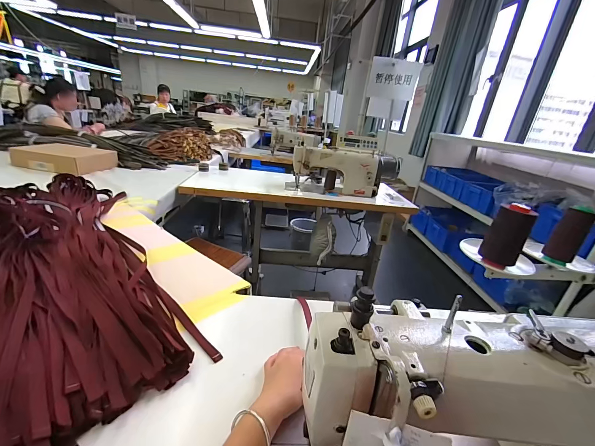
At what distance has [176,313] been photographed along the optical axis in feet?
1.754

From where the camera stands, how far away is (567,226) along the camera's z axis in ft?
1.706

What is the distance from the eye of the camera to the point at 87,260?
0.606 meters

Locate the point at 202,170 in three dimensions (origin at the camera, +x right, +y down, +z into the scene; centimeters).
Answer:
(-56.9, -31.2, 166.4)

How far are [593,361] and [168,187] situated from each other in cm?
137.0

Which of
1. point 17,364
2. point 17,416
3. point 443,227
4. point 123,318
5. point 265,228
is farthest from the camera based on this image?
point 265,228

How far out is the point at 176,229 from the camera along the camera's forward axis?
238.6 centimetres

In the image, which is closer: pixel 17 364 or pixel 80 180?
pixel 17 364

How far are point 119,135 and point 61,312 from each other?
2.230 meters

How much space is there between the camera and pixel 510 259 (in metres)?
0.502

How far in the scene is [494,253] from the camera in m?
0.517

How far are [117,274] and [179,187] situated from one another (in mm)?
794

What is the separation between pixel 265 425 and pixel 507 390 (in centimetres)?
24.9

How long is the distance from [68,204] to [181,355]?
733mm

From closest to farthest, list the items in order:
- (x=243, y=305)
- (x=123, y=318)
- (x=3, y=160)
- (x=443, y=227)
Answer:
(x=123, y=318) → (x=243, y=305) → (x=3, y=160) → (x=443, y=227)

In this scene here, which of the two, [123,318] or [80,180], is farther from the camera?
[80,180]

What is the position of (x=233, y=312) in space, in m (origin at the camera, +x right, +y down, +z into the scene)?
(-0.130, 0.181, 0.560)

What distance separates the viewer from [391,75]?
61.40 inches

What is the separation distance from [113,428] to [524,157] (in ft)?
8.685

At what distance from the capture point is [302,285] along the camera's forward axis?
182.6cm

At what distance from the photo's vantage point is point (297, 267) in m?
1.818

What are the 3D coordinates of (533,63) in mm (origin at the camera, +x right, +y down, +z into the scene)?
(1771, -1200, 2103)

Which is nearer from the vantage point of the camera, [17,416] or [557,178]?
[17,416]
